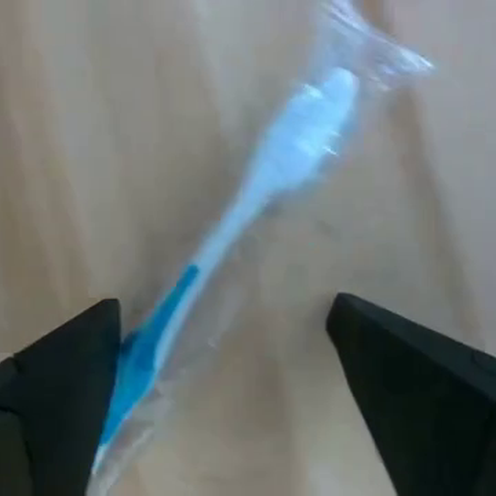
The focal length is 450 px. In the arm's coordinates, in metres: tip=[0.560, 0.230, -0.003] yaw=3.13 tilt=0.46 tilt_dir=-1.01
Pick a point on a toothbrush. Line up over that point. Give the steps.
Toothbrush: at (310, 123)
Where the gripper would land: (239, 319)
Offset right in the picture: about 0.018 m
Offset up in the picture: about 0.043 m
Picture right, in the arm's axes = (cos(yaw), sin(yaw)) = (cos(3.13), sin(3.13)) = (-1.000, 0.012)
Picture up, in the arm's axes = (-sin(yaw), cos(yaw)) = (-0.012, -1.000)
Move = offset right * picture right + offset up * picture up = 0.018 * (-1.000, 0.012) + 0.043 * (-0.012, -1.000) = (-0.019, -0.043) m
New position = tip + move = (0.560, 0.230) + (-0.019, -0.043) = (0.541, 0.187) m
Length of the move = sqrt((-0.019)^2 + (-0.043)^2) = 0.047 m
Lined up already (within 0.02 m)? 0.047 >= 0.02, so no
